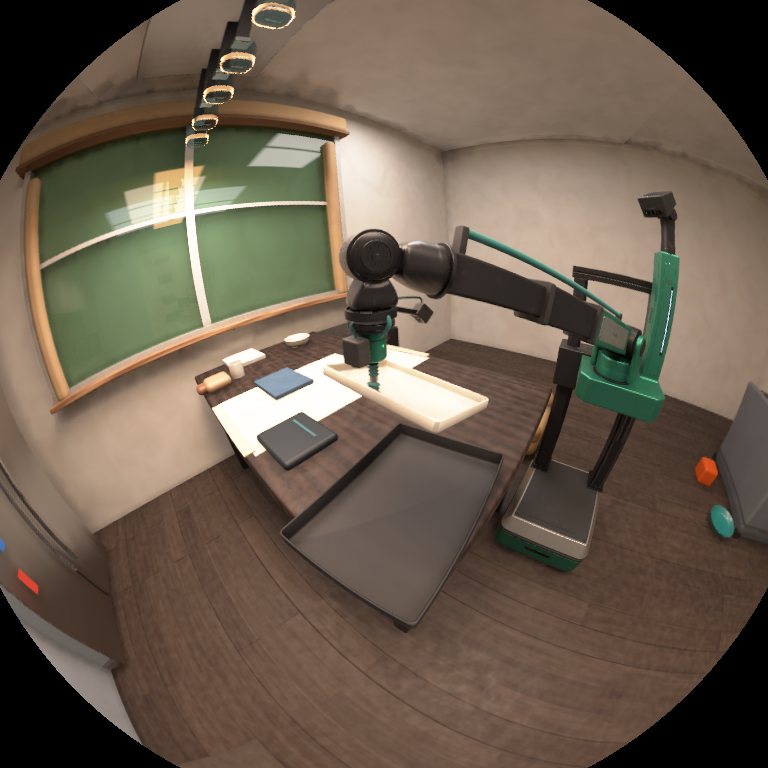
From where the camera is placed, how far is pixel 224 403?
104.4cm

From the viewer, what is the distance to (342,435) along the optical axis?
0.802m

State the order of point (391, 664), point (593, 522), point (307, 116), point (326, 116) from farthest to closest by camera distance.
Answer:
point (326, 116) → point (307, 116) → point (593, 522) → point (391, 664)

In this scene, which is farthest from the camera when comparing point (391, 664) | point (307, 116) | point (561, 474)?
point (307, 116)

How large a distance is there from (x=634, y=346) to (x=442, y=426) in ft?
2.547

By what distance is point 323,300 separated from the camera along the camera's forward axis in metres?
1.985

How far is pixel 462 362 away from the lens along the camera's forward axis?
316.8 cm

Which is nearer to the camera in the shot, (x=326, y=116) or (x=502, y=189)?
(x=326, y=116)

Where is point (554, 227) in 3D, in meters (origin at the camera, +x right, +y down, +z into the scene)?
(2.068, -1.898, 2.306)

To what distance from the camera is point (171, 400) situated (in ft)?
4.600

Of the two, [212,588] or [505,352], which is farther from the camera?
[505,352]

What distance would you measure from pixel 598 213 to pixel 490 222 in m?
1.468

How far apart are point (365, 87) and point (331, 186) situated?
108.2cm

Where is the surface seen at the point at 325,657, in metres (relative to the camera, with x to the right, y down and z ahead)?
(-0.240, 1.123, 0.632)

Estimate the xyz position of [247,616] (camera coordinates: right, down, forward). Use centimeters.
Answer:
(-64.1, 109.1, 76.2)

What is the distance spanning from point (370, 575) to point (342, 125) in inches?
112.48

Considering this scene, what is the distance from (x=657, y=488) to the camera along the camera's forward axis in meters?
1.012

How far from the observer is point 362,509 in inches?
21.26

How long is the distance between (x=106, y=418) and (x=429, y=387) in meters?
2.014

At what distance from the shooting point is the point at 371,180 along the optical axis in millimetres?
2107

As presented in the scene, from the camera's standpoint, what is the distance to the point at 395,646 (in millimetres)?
684

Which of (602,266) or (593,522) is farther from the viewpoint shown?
(602,266)

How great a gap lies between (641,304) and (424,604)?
3575 millimetres
